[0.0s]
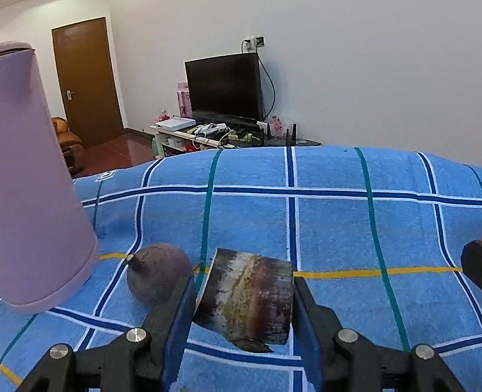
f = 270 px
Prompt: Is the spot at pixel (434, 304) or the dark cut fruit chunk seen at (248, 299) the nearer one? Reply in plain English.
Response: Looks like the dark cut fruit chunk seen at (248, 299).

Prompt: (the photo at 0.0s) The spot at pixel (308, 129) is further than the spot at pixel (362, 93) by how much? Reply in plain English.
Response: About 0.35 m.

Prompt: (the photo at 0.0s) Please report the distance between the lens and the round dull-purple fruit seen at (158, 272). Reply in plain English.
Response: Approximately 0.17 m.

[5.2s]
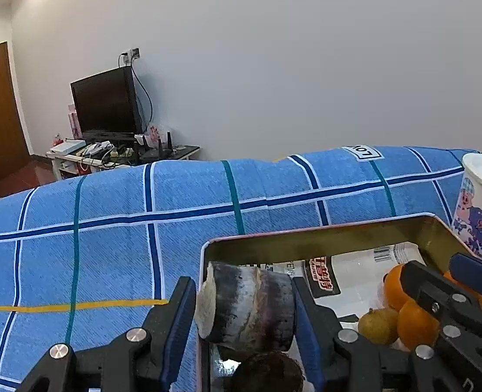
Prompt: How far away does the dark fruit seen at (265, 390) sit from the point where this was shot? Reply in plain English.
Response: Around 0.10 m.

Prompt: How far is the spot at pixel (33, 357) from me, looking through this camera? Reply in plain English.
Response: 0.13 m or so.

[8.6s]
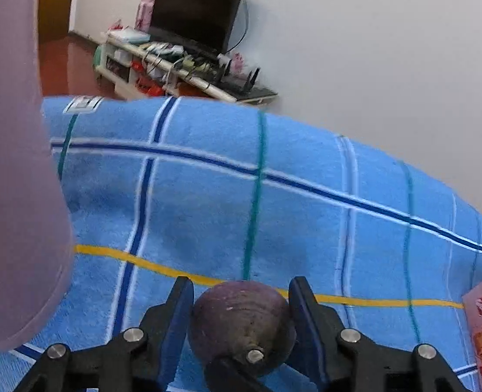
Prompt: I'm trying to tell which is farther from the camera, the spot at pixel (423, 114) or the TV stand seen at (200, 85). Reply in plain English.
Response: The TV stand seen at (200, 85) is further.

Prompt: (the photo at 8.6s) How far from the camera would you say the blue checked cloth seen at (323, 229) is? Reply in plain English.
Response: Estimated at 0.21 m.

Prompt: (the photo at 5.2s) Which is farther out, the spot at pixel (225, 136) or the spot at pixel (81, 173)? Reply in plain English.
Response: That's the spot at pixel (81, 173).

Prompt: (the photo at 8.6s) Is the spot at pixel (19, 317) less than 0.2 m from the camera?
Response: yep

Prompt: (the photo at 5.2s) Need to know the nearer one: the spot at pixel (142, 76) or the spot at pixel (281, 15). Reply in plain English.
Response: The spot at pixel (281, 15) is nearer the lens.

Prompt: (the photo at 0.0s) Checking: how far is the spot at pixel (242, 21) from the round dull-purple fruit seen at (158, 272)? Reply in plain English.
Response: My estimate is 1.89 m.

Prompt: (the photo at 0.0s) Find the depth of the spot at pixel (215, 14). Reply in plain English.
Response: The camera is 1.72 m from the spot at pixel (215, 14).

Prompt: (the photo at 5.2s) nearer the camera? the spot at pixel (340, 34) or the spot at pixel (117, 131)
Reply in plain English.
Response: That would be the spot at pixel (340, 34).

